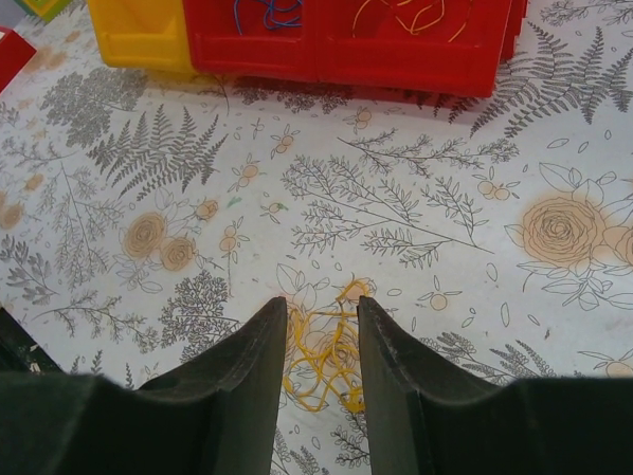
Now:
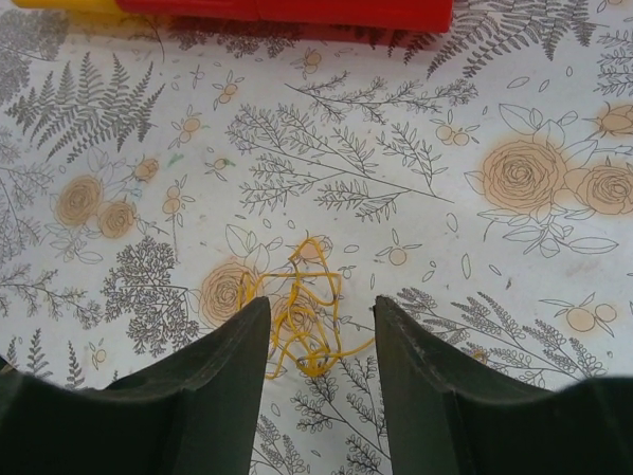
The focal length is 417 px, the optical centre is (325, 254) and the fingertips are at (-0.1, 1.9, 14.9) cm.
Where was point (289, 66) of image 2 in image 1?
[341, 121]
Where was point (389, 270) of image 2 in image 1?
[429, 314]
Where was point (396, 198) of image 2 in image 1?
[438, 246]
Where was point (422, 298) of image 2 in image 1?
[462, 343]
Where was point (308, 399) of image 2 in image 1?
[348, 434]
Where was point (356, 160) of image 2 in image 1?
[401, 209]
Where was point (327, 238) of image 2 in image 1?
[372, 281]
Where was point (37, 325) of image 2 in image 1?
[99, 346]
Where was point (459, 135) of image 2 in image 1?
[500, 191]
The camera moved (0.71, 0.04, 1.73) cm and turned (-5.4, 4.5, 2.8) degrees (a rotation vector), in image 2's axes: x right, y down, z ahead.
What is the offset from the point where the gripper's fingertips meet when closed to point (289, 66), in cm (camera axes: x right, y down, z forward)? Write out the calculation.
Same point in image 1: (341, 121)
Lens distortion: small, but there's too little parallax to triangulate reliably
Depth by eye: about 27.9 cm
Right of the camera = (x - centre x) * depth / focal length = (289 - 325) * 27.9 / 417 = -2.4 cm
Down from the camera = (y - centre y) * depth / focal length = (66 - 254) * 27.9 / 417 = -12.6 cm
Offset = (right, down, depth) - fingertips = (-2.4, -12.6, 27.9) - (-0.1, 1.9, 14.9) = (-2.3, -14.5, 13.0) cm
Is that point where the fingertips would close? no
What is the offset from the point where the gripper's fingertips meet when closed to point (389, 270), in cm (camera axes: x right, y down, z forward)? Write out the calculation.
Same point in image 1: (429, 314)
Lens distortion: small
Without the rotation = (429, 314) rotated by (5.4, -4.5, -2.8) degrees = (396, 269)
Disparity in x = 396 - 389 = 7 px, too small to triangulate
Depth by eye: about 21.9 cm
Right of the camera = (x - centre x) * depth / focal length = (389 - 325) * 21.9 / 417 = 3.4 cm
Down from the camera = (y - centre y) * depth / focal length = (270 - 254) * 21.9 / 417 = 0.8 cm
Offset = (right, down, depth) - fingertips = (3.4, 0.8, 21.9) - (-0.1, 1.9, 14.9) = (3.5, -1.1, 7.0) cm
Is that point where the fingertips would close? no
